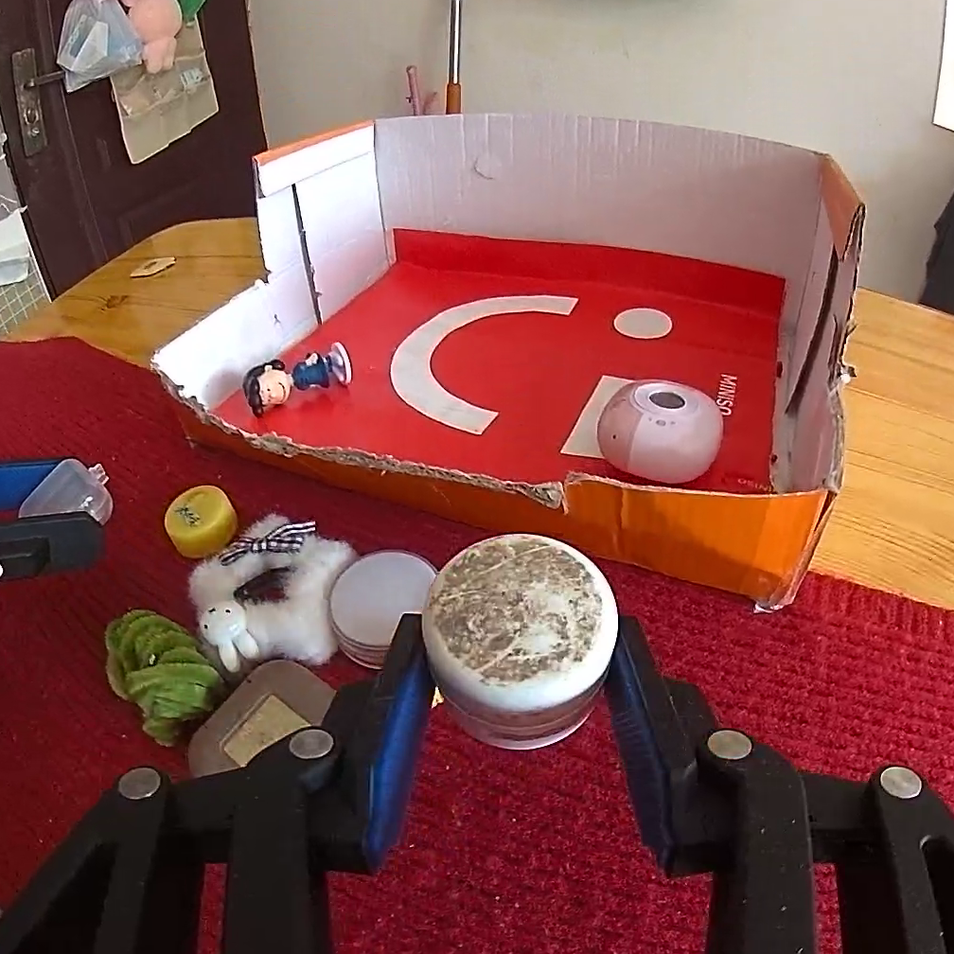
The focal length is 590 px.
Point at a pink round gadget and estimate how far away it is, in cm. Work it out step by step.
Location: (658, 432)
Edges: (602, 411), (718, 450)
Apparent size = √((718 − 602)² + (450 − 411)²) = 122 px
Physical size ≈ 4.5 cm
Depth = focal length × physical size / apparent size = 590 × 4.5 / 122 = 21.8 cm
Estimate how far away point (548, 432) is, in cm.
24.5
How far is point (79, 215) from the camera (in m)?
0.98
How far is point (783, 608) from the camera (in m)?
0.18
